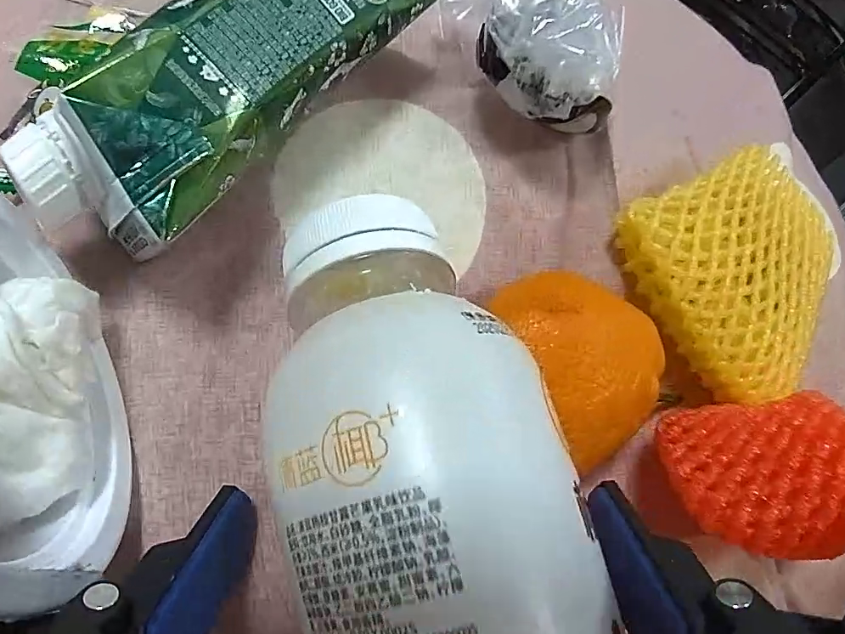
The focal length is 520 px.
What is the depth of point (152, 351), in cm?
12.4
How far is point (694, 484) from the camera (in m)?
0.13
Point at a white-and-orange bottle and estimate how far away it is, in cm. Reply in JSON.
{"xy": [430, 549], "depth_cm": 7.2}
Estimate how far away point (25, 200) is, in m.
0.09
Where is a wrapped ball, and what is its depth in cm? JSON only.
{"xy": [549, 39], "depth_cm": 13.0}
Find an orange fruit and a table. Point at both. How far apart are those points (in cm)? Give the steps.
Orange fruit: pixel (592, 362), depth ≈ 13.1 cm
Table: pixel (195, 350), depth ≈ 12.7 cm
Difference across the image ≈ 10.3 cm
Depth difference = 13.1 − 12.7 = 0.4 cm
Straight-line distance = √(difference across the image² + depth difference²) = √(10.3² + 0.4²) = 10.3 cm
